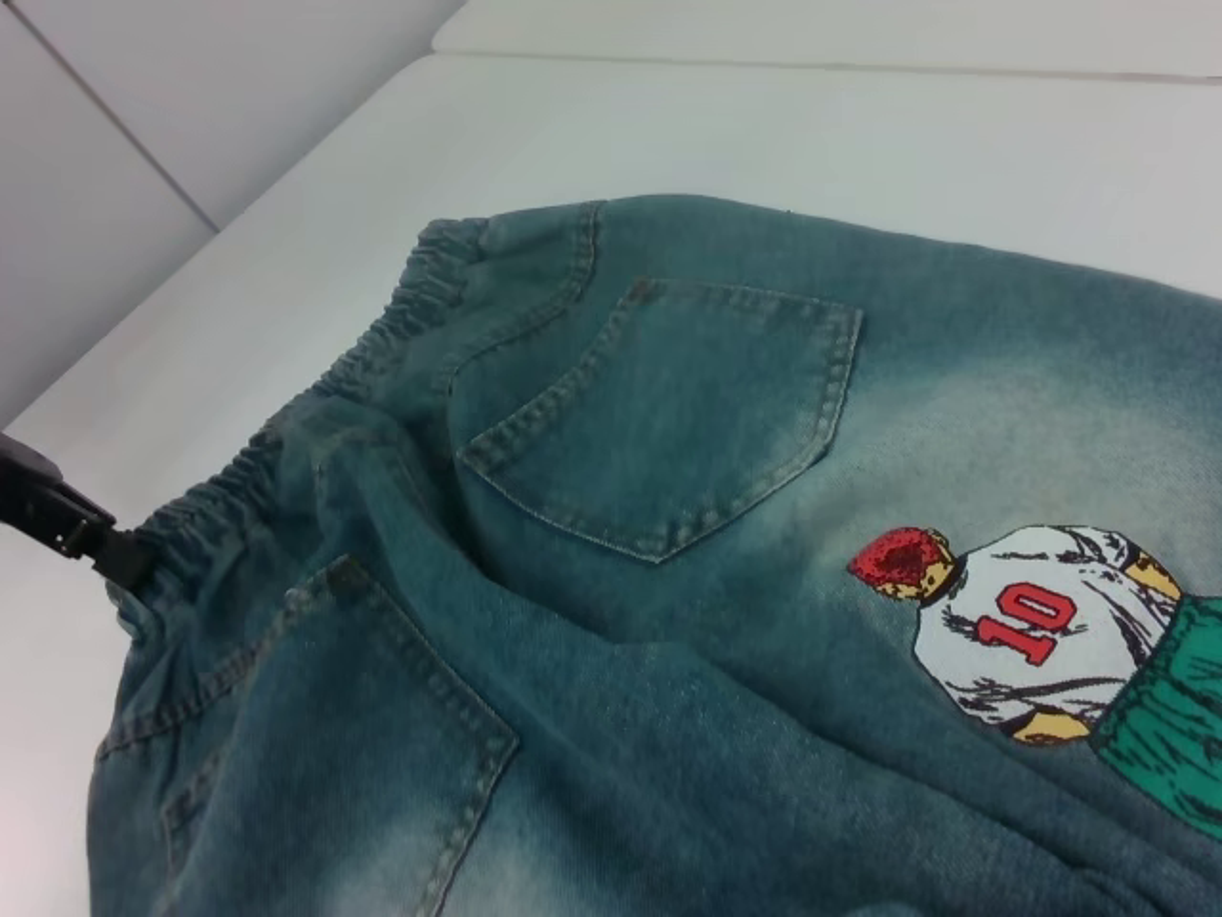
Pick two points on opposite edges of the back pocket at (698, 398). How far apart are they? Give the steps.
True size ≈ 12.1 cm
Edges: (563, 528), (803, 298)
Size in the image = √((803 − 563)² + (528 − 298)²) = 332 px
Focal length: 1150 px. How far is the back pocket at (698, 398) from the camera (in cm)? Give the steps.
Distance from the camera = focal length × true size ÷ size in the image = 1150 × 12.1 ÷ 332 = 41.9 cm
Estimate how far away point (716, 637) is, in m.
0.34
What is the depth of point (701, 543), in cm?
36.7
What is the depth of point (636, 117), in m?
0.60
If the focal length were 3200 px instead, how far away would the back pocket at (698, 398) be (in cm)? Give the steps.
Distance from the camera = focal length × true size ÷ size in the image = 3200 × 12.1 ÷ 332 = 116.6 cm
